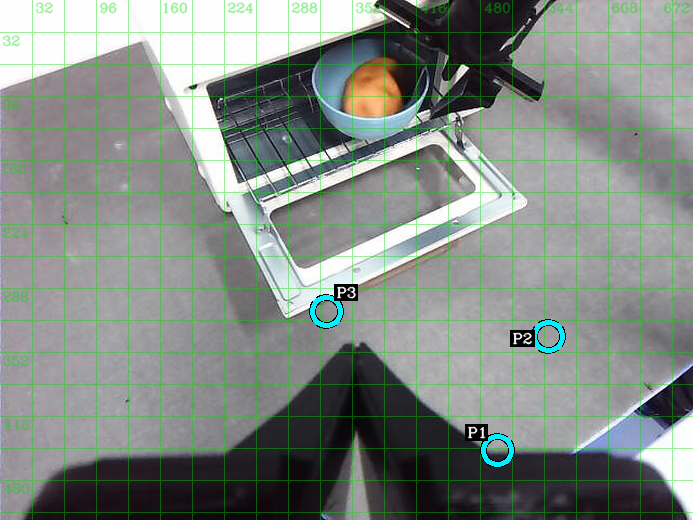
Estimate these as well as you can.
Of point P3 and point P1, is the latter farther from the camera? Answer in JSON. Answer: {"result": false}
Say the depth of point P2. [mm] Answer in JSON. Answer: {"result_mm": 504}
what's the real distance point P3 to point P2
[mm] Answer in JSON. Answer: {"result_mm": 229}
